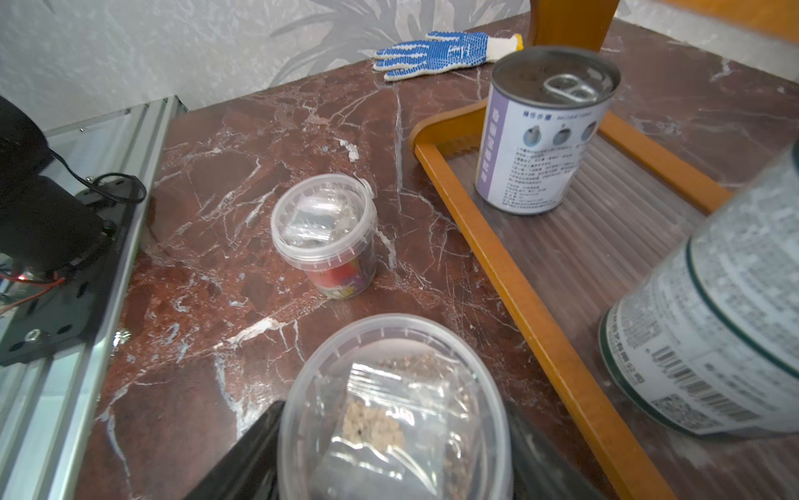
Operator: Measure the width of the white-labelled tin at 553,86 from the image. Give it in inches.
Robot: 2.7 in
